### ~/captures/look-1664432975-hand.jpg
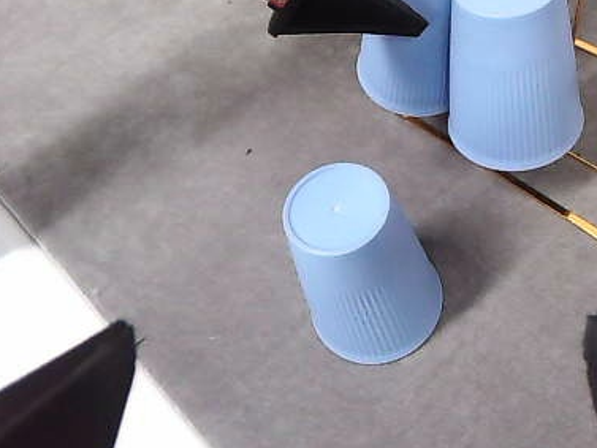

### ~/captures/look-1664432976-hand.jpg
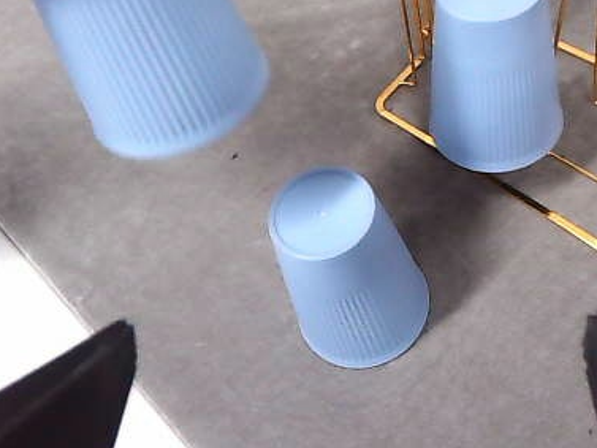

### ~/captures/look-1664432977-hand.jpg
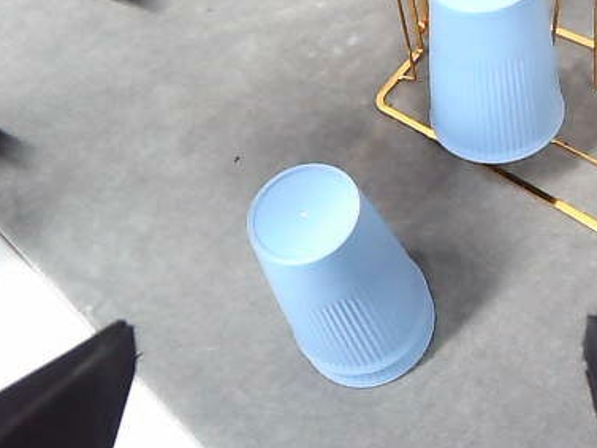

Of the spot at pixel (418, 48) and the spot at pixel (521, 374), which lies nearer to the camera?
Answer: The spot at pixel (521, 374).
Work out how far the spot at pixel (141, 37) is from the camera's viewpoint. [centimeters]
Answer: 64.6 centimetres.
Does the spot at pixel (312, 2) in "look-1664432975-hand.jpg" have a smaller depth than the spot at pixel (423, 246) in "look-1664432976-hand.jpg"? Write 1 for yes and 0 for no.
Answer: 1
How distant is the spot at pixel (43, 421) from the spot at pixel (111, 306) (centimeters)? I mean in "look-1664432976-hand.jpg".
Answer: 40.9 centimetres.
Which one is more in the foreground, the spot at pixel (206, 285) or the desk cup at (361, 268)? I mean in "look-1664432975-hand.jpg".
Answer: The desk cup at (361, 268).
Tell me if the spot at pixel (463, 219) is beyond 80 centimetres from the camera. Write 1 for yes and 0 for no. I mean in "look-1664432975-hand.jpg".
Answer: 0
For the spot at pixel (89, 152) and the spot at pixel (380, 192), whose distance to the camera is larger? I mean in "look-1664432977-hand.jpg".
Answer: The spot at pixel (89, 152).
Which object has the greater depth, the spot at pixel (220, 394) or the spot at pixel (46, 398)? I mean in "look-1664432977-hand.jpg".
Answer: The spot at pixel (220, 394).
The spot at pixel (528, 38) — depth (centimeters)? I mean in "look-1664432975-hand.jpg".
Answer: 34.8 centimetres.
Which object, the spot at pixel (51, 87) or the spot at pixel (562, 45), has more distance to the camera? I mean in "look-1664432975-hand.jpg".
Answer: The spot at pixel (51, 87).
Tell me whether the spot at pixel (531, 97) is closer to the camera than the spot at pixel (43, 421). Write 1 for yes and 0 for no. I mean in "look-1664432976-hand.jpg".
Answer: 0
